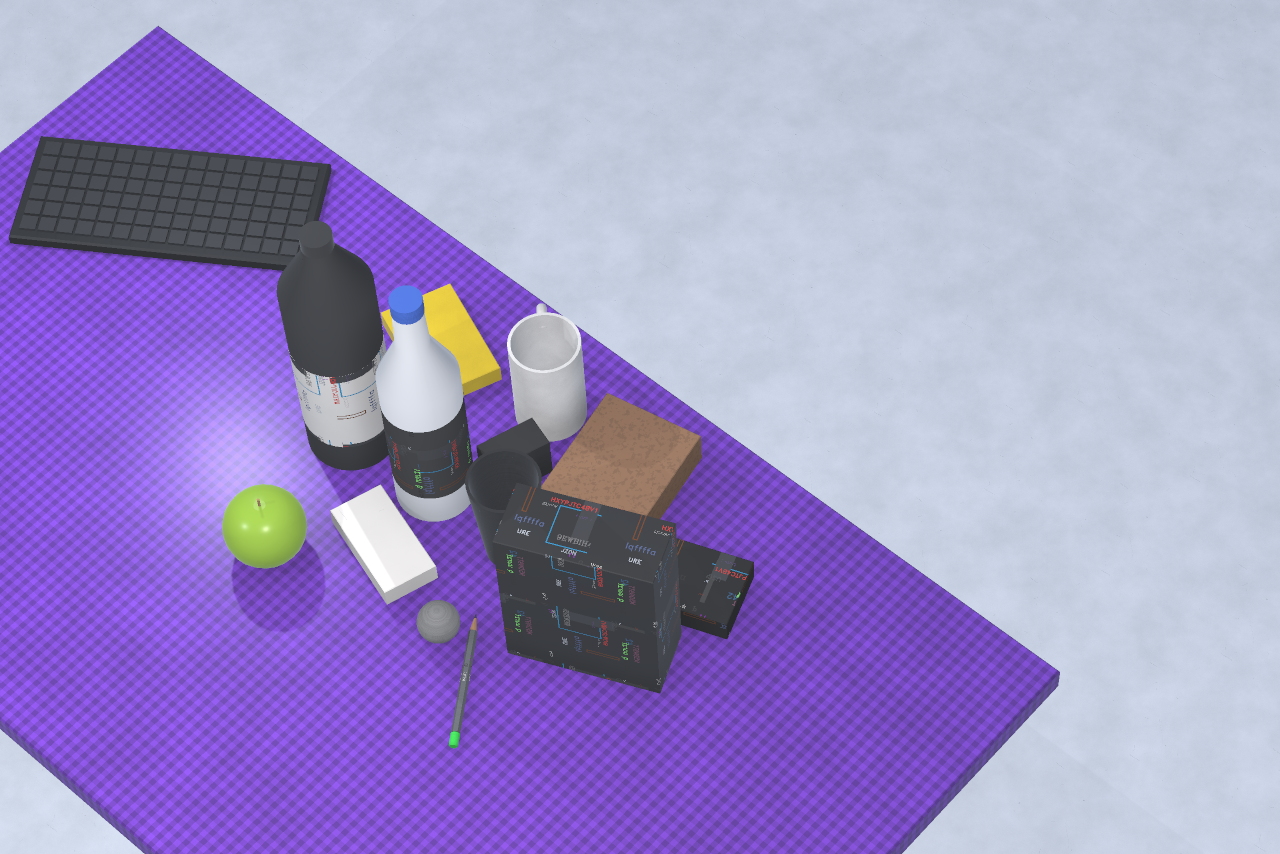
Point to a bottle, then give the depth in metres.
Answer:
[334, 349], 2.930 metres

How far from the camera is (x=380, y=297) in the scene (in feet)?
10.52

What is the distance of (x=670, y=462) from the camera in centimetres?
304.0

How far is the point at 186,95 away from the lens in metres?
3.36

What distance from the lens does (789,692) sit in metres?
2.94

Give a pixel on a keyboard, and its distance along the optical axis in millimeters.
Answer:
[168, 203], 3260 millimeters

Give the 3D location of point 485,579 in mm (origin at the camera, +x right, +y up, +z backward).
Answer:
(-143, -141, -3021)

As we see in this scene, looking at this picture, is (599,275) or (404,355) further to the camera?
(599,275)

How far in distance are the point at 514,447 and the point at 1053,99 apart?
1.30m

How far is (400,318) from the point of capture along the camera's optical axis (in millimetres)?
2829

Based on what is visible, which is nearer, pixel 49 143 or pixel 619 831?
pixel 619 831

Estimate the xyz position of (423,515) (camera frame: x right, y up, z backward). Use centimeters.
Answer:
(-20.2, -8.3, -305.2)

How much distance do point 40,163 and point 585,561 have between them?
836 mm

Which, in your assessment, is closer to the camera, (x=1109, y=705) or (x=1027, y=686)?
(x=1027, y=686)

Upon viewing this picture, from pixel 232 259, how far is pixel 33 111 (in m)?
1.01

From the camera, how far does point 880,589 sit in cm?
300.0

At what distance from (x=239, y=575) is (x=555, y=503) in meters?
0.36

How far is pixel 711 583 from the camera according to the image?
9.769ft

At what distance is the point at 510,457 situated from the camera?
2.97m
